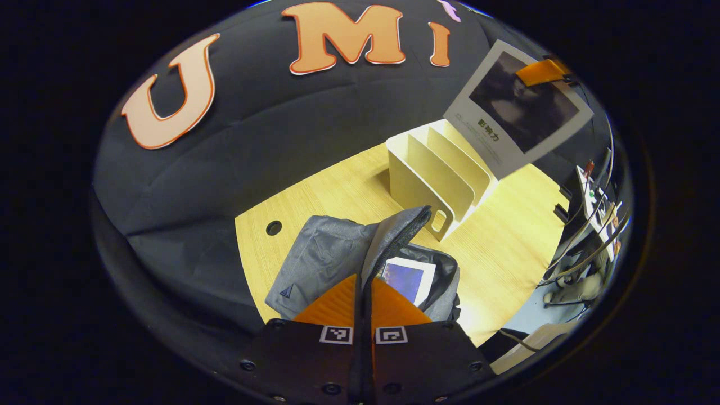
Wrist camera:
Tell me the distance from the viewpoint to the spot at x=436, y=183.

Somewhere near 43.5 cm.

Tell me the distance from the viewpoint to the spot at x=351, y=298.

Somewhere near 10.3 cm.

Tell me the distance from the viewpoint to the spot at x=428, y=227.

Somewhere near 42.8 cm.

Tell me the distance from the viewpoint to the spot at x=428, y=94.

Somewhere near 55.4 cm.

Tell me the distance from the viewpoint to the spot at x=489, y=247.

Somewhere near 37.4 cm.

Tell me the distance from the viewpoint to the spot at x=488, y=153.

Somewhere near 18.7 cm.

